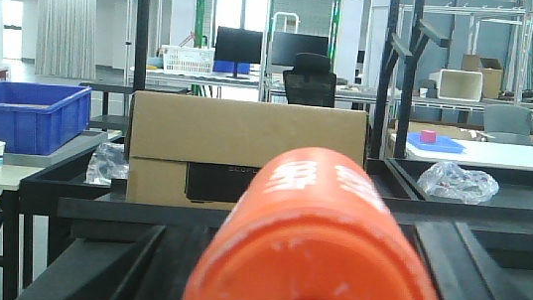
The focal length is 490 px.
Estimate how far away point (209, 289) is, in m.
0.08
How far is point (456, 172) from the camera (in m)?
1.72
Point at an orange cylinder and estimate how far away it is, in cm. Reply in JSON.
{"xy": [309, 286], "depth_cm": 7.8}
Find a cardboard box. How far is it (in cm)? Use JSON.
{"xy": [199, 148], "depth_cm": 95.1}
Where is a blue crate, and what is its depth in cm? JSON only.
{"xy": [31, 130], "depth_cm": 139.8}
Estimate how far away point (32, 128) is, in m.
1.40
